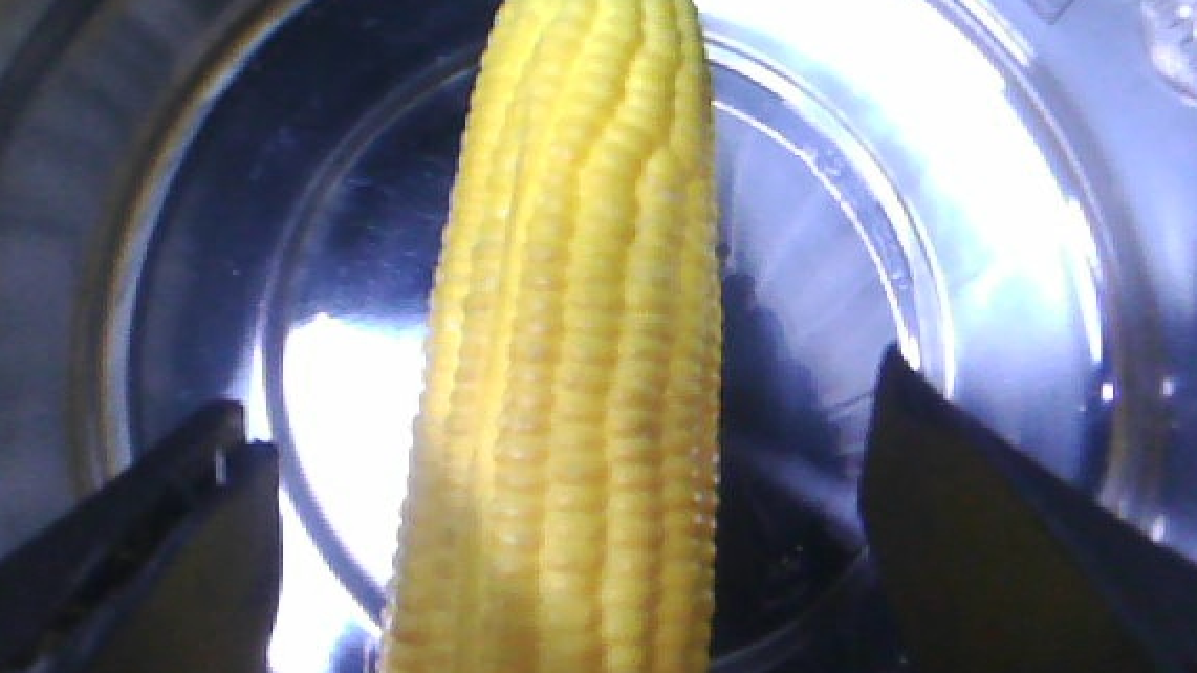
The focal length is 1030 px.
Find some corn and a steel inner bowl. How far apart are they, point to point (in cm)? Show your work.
Corn: pixel (573, 357), depth ≈ 15.3 cm
Steel inner bowl: pixel (93, 126), depth ≈ 18.2 cm
Difference across the image ≈ 9.1 cm
Depth difference = 18.2 - 15.3 = 2.9 cm
Total distance = √(difference across the image² + depth difference²) = √(9.1² + 2.9²) = 9.6 cm
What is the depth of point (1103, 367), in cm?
17.8
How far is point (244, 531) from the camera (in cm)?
10.5
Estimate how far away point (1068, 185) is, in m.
0.18
